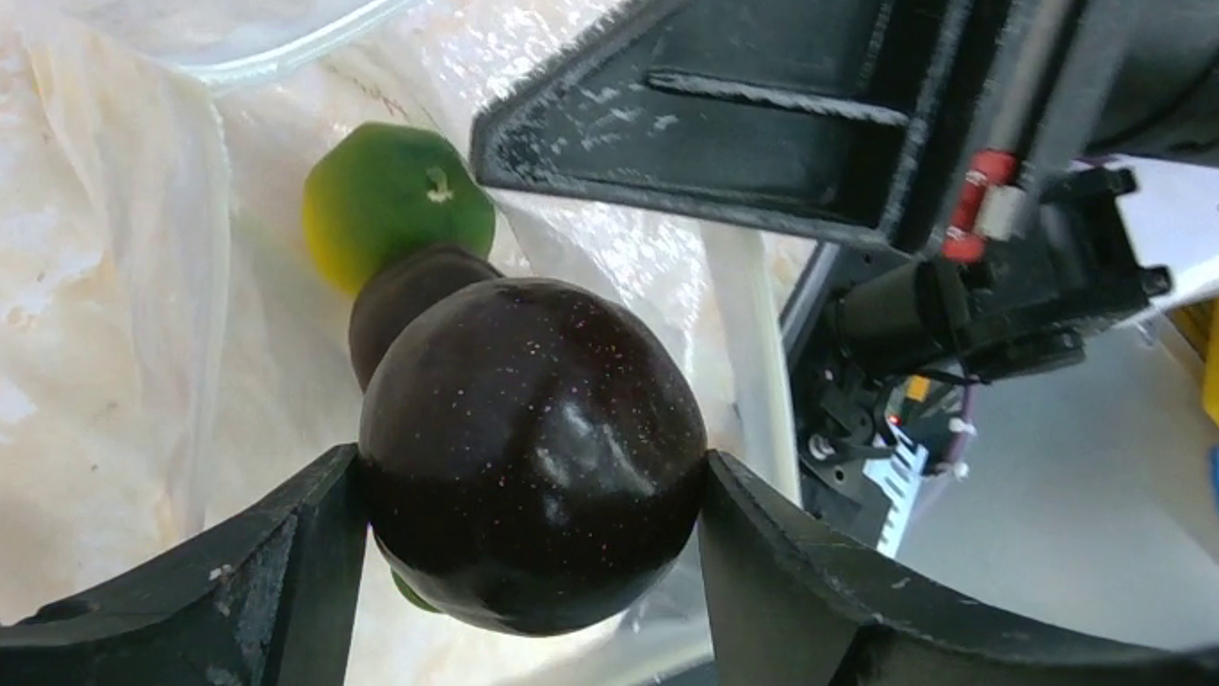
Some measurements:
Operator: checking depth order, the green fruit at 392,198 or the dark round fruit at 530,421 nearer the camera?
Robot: It looks like the dark round fruit is nearer.
